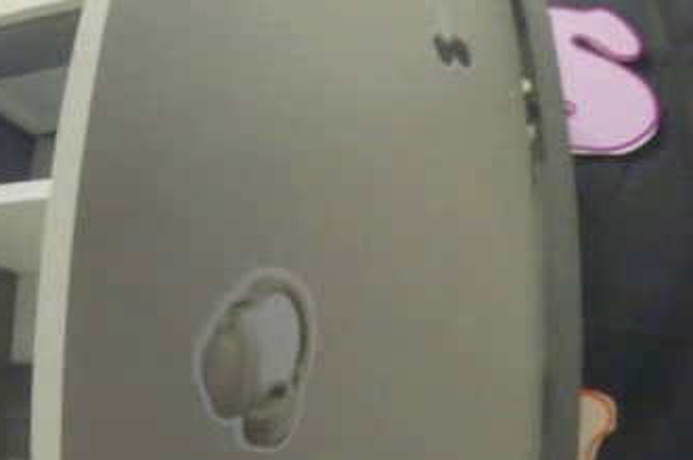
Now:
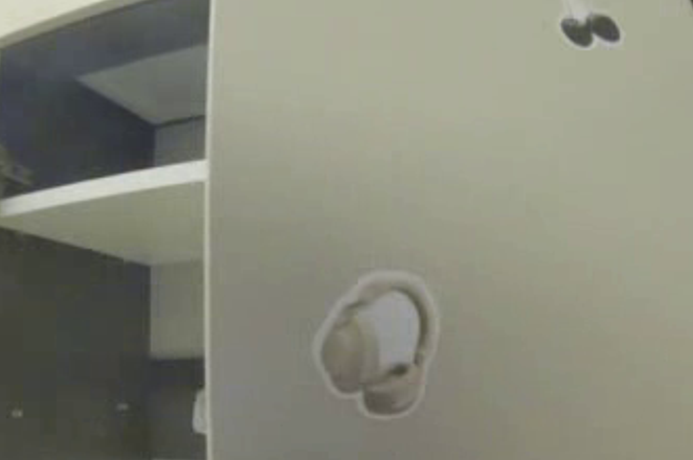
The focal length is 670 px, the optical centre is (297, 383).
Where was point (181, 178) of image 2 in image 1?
[35, 194]
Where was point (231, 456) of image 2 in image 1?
moved
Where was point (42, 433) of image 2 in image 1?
out of view
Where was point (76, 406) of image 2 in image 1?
out of view
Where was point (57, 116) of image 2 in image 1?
out of view
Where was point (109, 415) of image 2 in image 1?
out of view
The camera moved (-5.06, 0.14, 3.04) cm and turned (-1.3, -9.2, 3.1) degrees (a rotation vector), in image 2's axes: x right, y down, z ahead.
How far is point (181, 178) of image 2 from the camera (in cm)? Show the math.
Same point in image 1: (35, 194)
Lens distortion: too large to triangulate
Estimated depth ≈ 41.3 cm
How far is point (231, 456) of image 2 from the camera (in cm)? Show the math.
Same point in image 1: it moved, so can't triangulate
Estimated depth ≈ 22.3 cm
